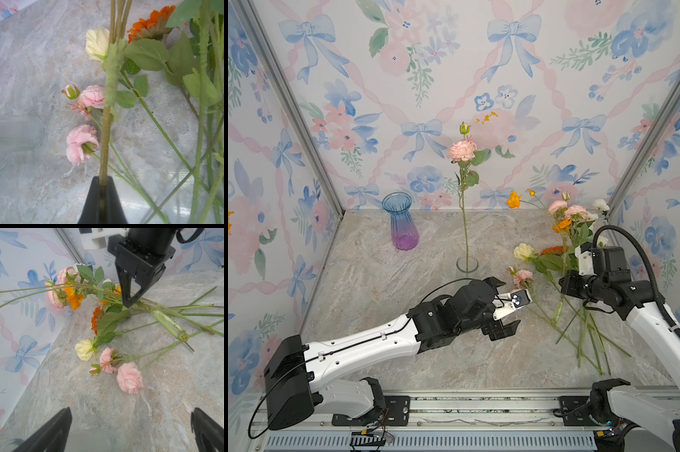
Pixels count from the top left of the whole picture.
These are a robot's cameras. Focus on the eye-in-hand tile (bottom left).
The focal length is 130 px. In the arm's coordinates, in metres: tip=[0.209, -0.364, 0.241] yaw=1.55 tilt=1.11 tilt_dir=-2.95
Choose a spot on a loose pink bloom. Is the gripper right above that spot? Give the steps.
Loose pink bloom: at (130, 378)
Going straight down, the gripper lands at: (171, 427)
Gap right in the image ≈ -0.073 m
Gap up in the image ≈ 0.095 m
Image right, in the arm's axes = (cos(yaw), sin(yaw)) = (cos(1.55), sin(1.55)) = (0.021, 1.000)
Image up, in the arm's axes = (-sin(yaw), cos(yaw)) = (-1.000, 0.021)
Move = gap right × image right + gap up × image up = -0.073 × (0.021, 1.000) + 0.095 × (-1.000, 0.021) = (-0.097, -0.071) m
New position = tip + move = (0.209, -0.364) + (-0.097, -0.071) = (0.112, -0.435) m
Distance to move = √((-0.097)² + (-0.071)²) = 0.120 m
Lined up (within 0.02 m)? 0.120 ≥ 0.02, so no
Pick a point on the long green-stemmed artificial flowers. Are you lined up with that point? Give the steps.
Long green-stemmed artificial flowers: at (109, 322)
Going straight down, the gripper lands at: (171, 427)
Gap right in the image ≈ -0.158 m
Gap up in the image ≈ 0.306 m
Image right, in the arm's axes = (cos(yaw), sin(yaw)) = (cos(1.55), sin(1.55)) = (0.021, 1.000)
Image up, in the arm's axes = (-sin(yaw), cos(yaw)) = (-1.000, 0.021)
Move = gap right × image right + gap up × image up = -0.158 × (0.021, 1.000) + 0.306 × (-1.000, 0.021) = (-0.309, -0.152) m
New position = tip + move = (0.209, -0.364) + (-0.309, -0.152) = (-0.100, -0.516) m
Distance to move = √((-0.309)² + (-0.152)²) = 0.344 m
Lined up (within 0.02 m)? 0.344 ≥ 0.02, so no
